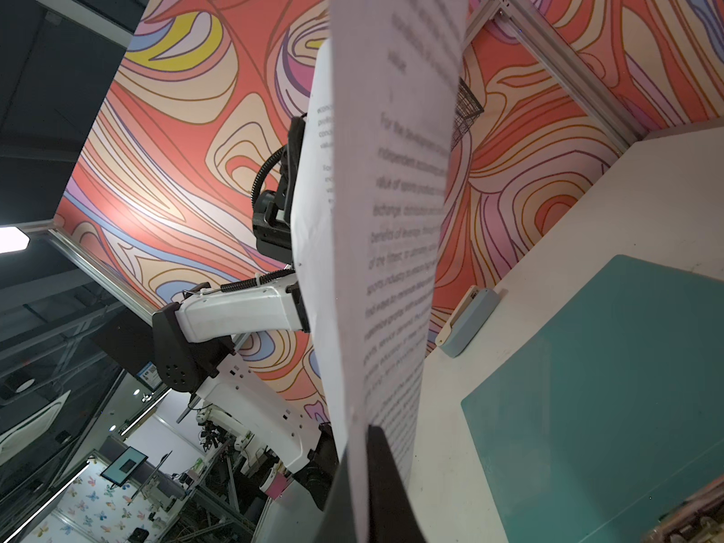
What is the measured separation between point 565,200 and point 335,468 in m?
0.677

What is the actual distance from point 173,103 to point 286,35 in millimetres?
293

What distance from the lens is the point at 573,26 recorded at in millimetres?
541

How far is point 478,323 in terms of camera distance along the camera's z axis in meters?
0.598

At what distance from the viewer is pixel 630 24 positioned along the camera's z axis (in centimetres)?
46.4

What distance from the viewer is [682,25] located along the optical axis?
41.2 centimetres

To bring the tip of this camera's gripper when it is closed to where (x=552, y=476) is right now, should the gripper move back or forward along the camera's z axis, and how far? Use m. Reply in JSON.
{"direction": "forward", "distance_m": 0.214}

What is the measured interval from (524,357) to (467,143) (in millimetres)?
435

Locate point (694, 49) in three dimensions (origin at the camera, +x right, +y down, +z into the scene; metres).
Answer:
(0.461, -0.289, 0.422)

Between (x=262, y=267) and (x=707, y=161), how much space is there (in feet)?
2.634

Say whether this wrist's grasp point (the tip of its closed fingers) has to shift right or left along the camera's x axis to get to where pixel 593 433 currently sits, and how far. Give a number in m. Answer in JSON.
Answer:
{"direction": "right", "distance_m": 0.231}

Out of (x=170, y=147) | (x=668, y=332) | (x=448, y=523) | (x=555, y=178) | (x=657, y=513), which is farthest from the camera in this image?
(x=170, y=147)

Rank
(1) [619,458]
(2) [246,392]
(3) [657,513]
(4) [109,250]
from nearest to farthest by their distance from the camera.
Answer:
(3) [657,513] < (1) [619,458] < (2) [246,392] < (4) [109,250]

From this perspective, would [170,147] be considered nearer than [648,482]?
No

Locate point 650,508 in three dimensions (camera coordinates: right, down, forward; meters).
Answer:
(0.222, 0.170, 0.234)

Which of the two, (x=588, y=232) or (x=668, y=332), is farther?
(x=588, y=232)

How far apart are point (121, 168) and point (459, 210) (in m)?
0.812

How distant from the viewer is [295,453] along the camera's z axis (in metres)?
0.450

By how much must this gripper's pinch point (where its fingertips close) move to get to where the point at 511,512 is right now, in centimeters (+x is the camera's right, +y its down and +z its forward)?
(15.8, 18.6, 22.5)

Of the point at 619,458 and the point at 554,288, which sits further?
the point at 554,288

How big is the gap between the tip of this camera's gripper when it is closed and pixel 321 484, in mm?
432

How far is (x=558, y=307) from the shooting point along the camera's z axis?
45.9cm

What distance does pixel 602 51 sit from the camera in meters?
0.538

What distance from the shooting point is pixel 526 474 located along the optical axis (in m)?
0.331

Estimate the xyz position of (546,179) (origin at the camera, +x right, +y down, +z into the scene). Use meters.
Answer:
(0.402, -0.188, 0.661)

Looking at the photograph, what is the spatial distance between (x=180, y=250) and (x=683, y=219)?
3.107 feet

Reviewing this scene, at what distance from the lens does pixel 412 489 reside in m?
0.466
